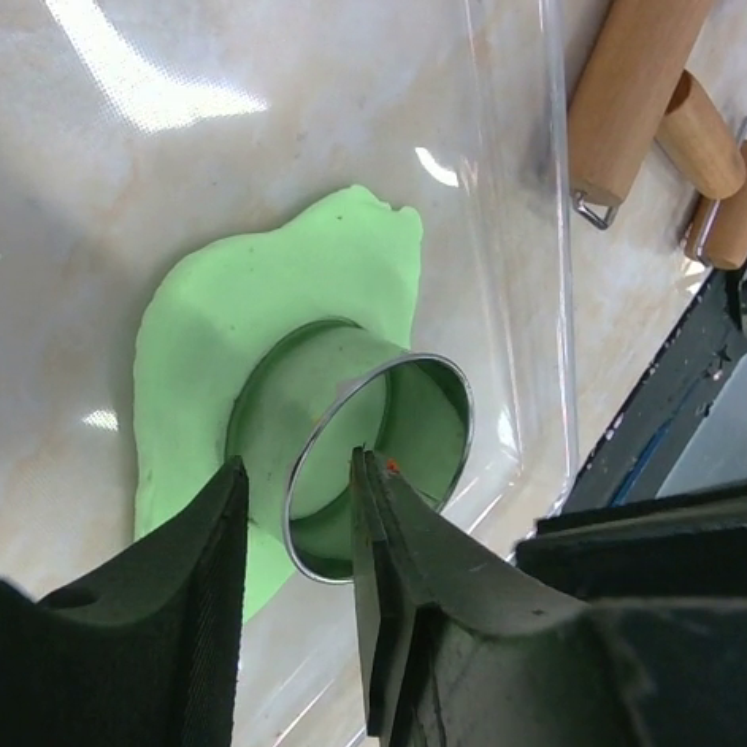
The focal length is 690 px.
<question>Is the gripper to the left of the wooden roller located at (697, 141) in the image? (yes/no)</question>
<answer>yes</answer>
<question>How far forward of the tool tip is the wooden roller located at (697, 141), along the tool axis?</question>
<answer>176 mm</answer>
